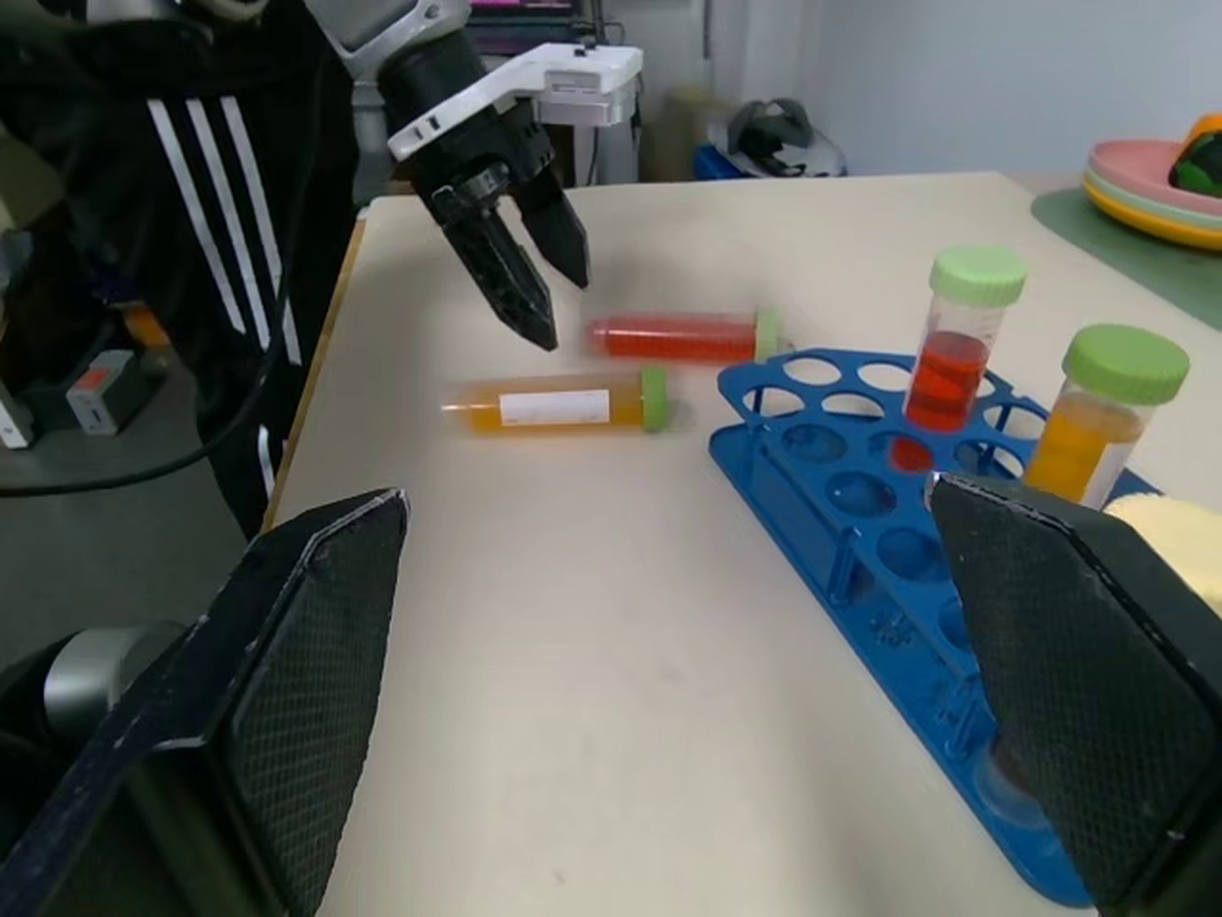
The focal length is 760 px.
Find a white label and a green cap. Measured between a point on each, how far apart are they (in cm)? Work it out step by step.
White label: at (545, 409), depth ≈ 38.6 cm
Green cap: at (1127, 363), depth ≈ 23.9 cm
Offset in the image plane ≈ 19.6 cm
Depth offset = 38.6 - 23.9 = 14.7 cm
Total distance = sqrt(offset in the image plane^2 + depth offset^2) = sqrt(19.6^2 + 14.7^2) = 24.5 cm
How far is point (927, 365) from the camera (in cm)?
32.0
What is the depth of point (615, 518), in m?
0.350
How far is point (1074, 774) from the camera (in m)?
0.071
